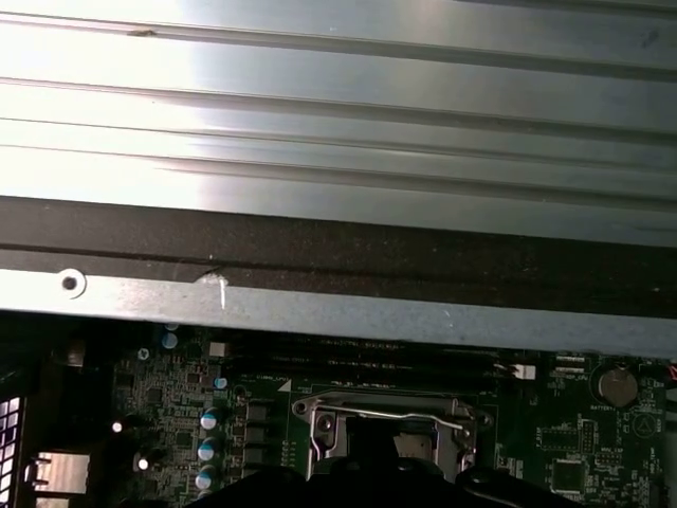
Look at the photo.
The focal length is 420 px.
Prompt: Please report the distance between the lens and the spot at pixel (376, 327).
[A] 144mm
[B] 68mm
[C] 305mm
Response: B

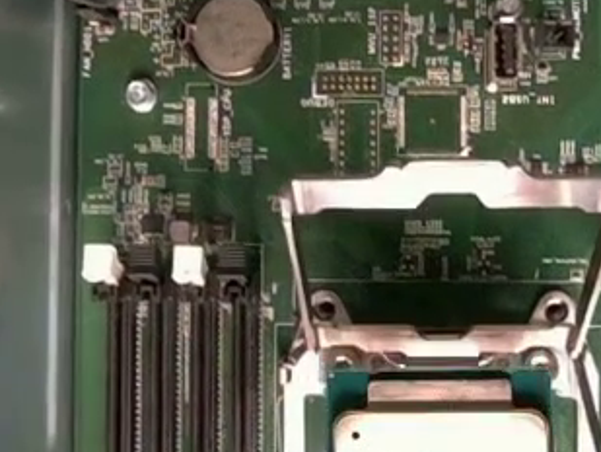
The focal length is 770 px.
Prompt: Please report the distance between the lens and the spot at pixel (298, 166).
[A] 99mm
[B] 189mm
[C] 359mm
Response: B

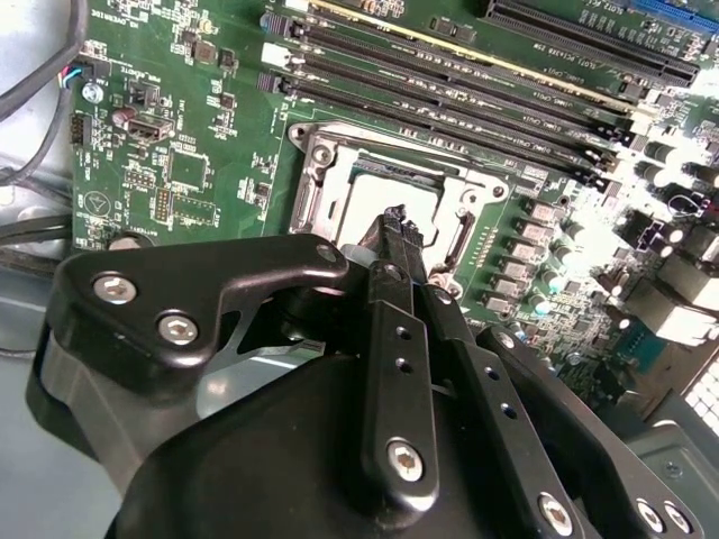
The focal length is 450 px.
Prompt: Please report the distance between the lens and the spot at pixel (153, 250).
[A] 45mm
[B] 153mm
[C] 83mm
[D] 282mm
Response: C

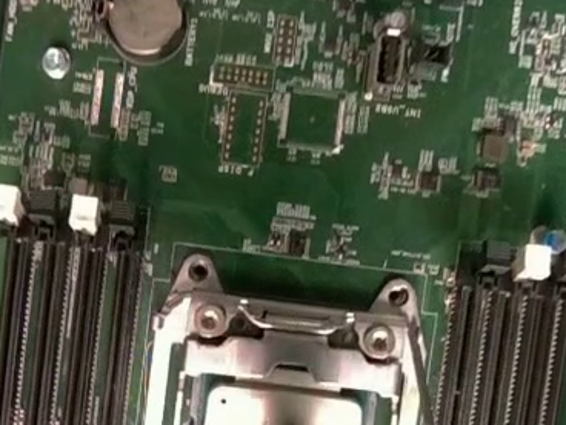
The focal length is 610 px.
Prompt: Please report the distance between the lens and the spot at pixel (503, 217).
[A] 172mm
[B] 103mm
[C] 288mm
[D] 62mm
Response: A

